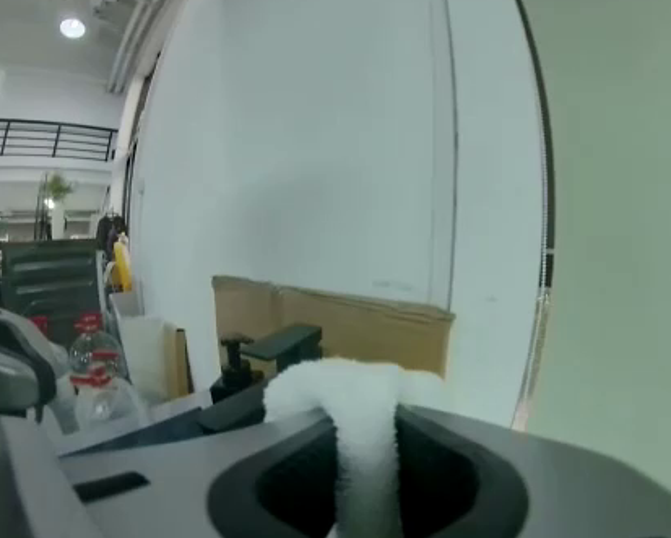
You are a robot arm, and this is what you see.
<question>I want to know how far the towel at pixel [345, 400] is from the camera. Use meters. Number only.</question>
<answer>0.094</answer>
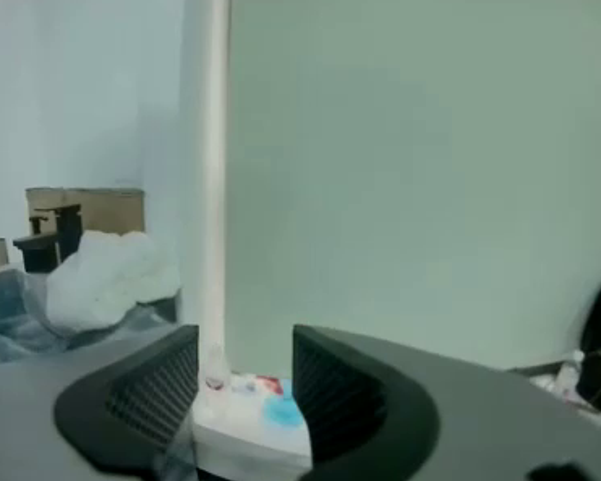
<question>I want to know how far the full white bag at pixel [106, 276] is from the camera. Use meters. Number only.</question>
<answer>0.296</answer>
